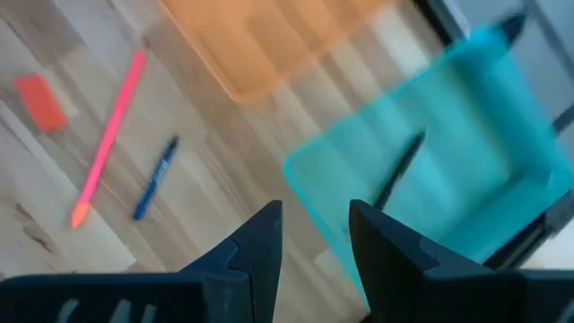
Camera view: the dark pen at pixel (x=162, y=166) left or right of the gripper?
left
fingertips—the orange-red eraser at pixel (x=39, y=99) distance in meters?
0.300 metres
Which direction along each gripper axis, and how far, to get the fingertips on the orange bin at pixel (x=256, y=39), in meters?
0.049 metres left, then 0.070 metres up, then 0.236 metres forward
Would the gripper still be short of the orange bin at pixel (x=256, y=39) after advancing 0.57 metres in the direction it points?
no
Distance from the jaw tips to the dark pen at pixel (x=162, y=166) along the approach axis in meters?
0.168 metres
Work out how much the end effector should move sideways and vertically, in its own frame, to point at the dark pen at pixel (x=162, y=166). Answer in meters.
0.138 metres left, then 0.048 metres down
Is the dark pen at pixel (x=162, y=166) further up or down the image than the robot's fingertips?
up
